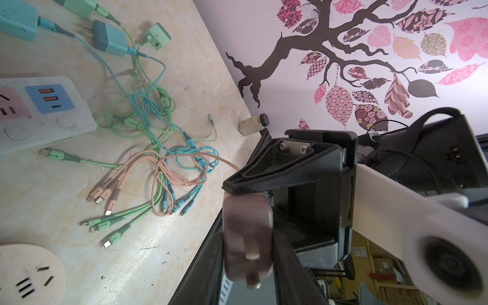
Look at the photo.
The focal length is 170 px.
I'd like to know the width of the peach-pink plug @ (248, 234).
Around 2.5 cm, I'd say.
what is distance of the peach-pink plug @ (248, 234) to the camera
About 8.6 cm from the camera.
